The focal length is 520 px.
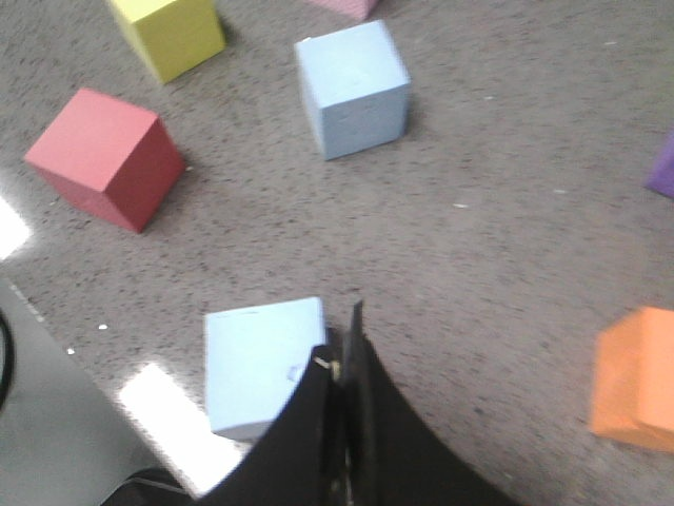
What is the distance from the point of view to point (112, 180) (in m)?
0.312

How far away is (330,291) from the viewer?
13.30 inches

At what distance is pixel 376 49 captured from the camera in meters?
0.347

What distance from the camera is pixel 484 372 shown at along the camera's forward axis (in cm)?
31.2

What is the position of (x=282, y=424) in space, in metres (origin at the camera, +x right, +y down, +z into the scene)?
(-0.008, 0.029, 0.082)

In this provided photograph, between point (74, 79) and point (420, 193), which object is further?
point (74, 79)

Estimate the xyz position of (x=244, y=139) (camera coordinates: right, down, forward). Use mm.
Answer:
(-67, -76, 392)

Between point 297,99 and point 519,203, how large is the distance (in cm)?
18.5

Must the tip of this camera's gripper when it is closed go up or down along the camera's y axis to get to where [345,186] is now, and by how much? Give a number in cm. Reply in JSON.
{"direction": "up", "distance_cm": 7.1}

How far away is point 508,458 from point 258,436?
0.141m

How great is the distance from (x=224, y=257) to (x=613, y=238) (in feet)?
0.848

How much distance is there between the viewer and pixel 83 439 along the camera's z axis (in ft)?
3.621

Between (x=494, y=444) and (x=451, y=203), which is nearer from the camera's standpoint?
(x=494, y=444)

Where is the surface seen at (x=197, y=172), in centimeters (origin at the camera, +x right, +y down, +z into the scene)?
(-10.0, -5.0, 38.1)

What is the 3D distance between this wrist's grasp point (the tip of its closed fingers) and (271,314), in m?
0.157

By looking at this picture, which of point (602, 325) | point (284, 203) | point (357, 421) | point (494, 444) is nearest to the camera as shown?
point (357, 421)

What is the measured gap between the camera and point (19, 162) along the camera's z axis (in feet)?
1.287

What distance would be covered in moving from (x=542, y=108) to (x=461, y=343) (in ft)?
0.640

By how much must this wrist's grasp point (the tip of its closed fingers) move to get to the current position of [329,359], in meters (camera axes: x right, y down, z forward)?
(-0.004, -0.008, -0.013)

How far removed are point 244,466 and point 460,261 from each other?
0.289 m

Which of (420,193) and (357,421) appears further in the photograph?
(420,193)

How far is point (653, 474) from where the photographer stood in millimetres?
285

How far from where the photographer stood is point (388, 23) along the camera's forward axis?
1.437ft

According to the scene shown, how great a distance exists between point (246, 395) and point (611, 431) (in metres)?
0.192

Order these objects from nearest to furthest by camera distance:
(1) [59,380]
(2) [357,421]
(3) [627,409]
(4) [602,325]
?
(2) [357,421] < (3) [627,409] < (4) [602,325] < (1) [59,380]

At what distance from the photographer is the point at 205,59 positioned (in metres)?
0.427

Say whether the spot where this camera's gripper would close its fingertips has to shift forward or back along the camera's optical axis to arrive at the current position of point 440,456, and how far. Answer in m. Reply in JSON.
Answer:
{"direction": "back", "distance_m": 0.045}
